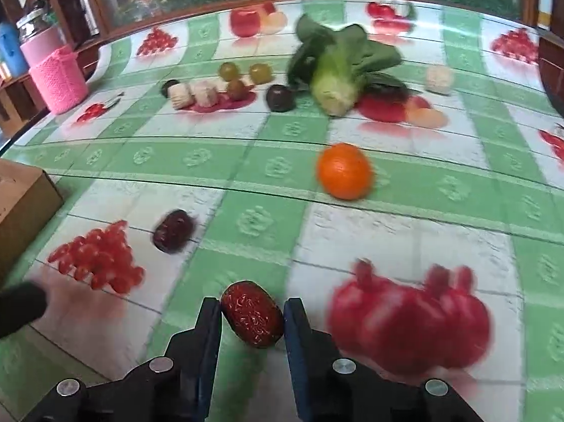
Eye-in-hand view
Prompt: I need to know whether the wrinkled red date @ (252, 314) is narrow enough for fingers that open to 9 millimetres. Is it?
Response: No.

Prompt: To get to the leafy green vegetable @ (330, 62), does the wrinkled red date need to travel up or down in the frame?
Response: Up.

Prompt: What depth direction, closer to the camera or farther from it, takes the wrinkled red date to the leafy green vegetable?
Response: Farther.

